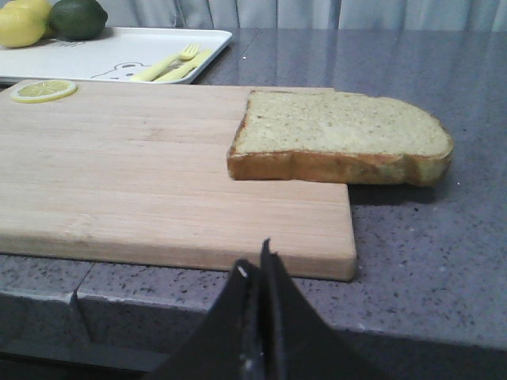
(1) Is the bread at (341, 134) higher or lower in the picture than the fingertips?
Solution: higher
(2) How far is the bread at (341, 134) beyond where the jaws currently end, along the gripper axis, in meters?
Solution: 0.157 meters
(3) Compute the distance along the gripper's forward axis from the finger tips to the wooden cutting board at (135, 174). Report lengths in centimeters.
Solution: 13.9 centimeters
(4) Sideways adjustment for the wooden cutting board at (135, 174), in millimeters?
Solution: 79 millimeters to the left
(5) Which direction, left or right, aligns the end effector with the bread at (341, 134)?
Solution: right
